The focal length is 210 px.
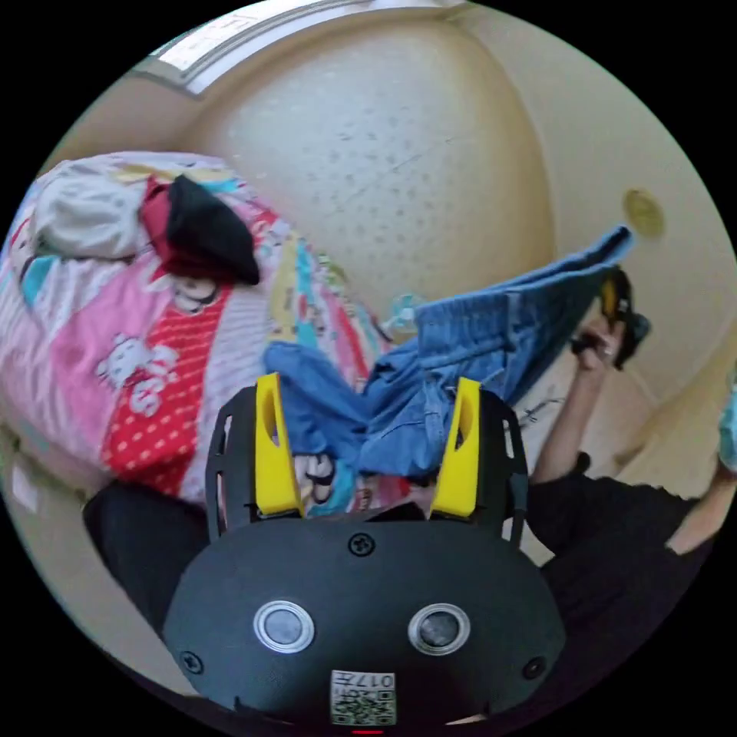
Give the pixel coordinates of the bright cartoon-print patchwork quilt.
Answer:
(116, 361)

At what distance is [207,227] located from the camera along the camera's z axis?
28.4 cm

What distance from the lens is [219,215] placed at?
0.31 meters

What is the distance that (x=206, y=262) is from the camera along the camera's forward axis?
12.47 inches

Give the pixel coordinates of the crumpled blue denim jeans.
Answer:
(461, 345)

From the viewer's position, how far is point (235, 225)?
0.35 meters

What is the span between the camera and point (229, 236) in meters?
0.34
